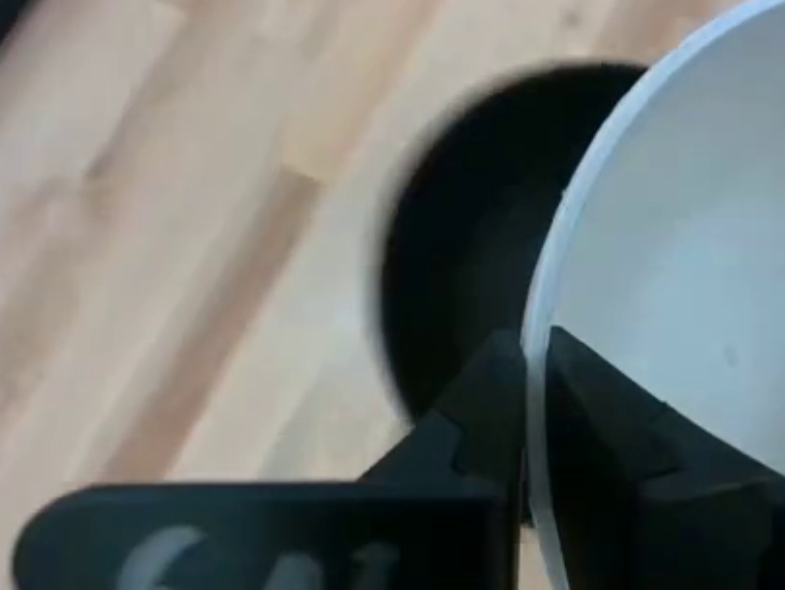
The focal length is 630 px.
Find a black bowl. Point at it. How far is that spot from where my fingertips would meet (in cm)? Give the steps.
Where the fingertips would meet: at (526, 357), depth ≈ 11.0 cm
Black bowl: at (486, 186), depth ≈ 20.8 cm
Forward = object depth - fingertip depth = 20.8 - 11.0 = 9.8 cm
Right of the fingertips ≈ -0.4 cm
Down from the fingertips ≈ -3.9 cm
Distance = √(forward² + right² + down²) = √(9.8² + (-0.4)² + (-3.9)²) = 10.6 cm
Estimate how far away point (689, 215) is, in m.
0.134
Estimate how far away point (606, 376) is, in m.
0.084
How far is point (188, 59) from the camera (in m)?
0.364
